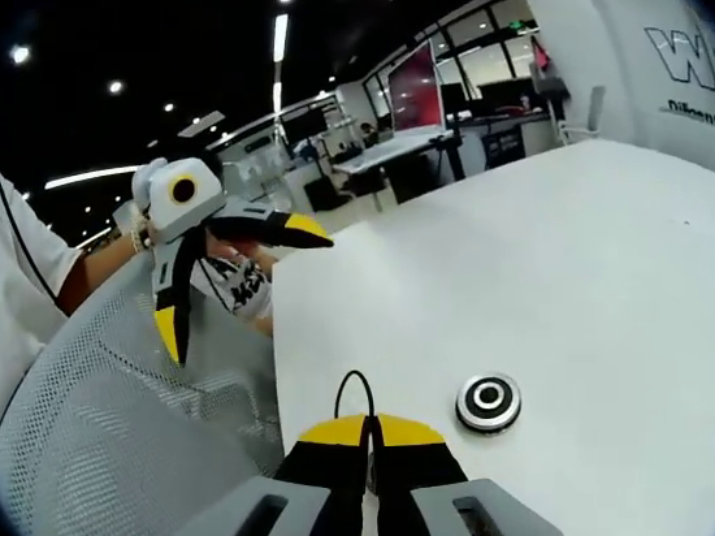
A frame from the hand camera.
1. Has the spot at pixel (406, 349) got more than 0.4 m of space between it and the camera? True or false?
false
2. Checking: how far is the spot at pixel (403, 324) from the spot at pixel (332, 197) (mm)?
2821 mm
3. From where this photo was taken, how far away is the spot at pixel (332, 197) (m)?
2.937 m
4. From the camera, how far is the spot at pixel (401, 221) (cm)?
47.7 cm
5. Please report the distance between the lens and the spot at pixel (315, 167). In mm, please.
2862 mm
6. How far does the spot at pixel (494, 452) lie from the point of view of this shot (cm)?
12.6 cm
